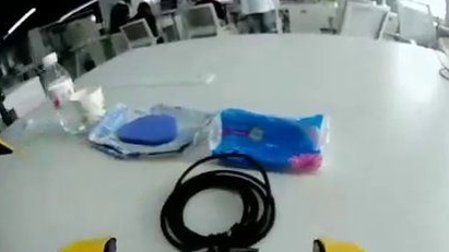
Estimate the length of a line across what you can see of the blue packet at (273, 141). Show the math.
Physical size ≈ 13.9 cm
Opposite edges: (212, 137), (324, 145)
Size in the image = √((324 − 212)² + (145 − 137)²) = 112 px
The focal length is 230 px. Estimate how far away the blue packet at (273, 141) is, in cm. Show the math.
Depth = focal length × physical size ÷ size in the image = 230 × 13.9 ÷ 112 = 28.5 cm
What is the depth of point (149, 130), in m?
0.359
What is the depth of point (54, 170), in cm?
33.5
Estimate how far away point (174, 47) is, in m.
0.991
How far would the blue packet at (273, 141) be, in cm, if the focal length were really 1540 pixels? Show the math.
Depth = focal length × physical size ÷ size in the image = 1540 × 13.9 ÷ 112 = 191.1 cm
